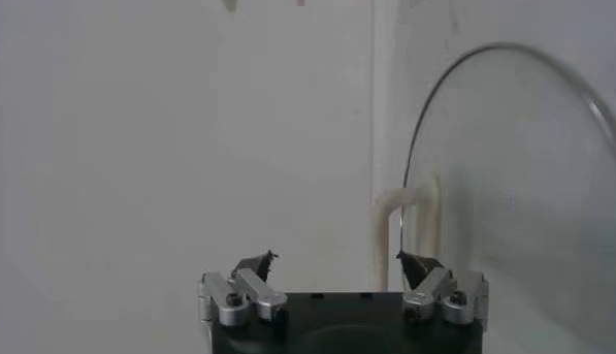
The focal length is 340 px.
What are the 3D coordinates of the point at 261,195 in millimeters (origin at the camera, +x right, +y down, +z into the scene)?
(-79, 32, 585)

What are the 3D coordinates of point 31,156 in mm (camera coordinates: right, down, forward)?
(-433, -32, 541)

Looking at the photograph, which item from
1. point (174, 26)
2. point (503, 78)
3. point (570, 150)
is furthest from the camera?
point (174, 26)

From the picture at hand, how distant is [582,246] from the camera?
0.15 m

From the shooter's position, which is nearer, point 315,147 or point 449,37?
point 449,37

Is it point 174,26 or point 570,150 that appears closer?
point 570,150

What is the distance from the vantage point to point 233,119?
0.57 m

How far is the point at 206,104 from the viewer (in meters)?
0.57

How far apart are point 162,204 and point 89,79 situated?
0.23 meters

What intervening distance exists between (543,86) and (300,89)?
17.56 inches

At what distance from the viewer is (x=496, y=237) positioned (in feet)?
0.67

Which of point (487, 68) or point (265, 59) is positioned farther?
point (265, 59)

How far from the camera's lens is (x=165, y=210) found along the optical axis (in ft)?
1.86

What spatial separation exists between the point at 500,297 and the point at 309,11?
1.758 ft

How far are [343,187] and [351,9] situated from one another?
1.015 ft

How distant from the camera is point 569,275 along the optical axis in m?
0.15

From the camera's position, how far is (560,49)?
164 millimetres

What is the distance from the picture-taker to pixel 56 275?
0.55 metres

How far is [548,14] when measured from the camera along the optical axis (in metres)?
0.17

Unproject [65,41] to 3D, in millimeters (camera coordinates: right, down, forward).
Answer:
(-380, -212, 542)

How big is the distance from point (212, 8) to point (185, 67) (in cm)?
10.7

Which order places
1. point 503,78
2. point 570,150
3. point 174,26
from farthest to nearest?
point 174,26 → point 503,78 → point 570,150

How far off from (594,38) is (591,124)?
1.51 inches
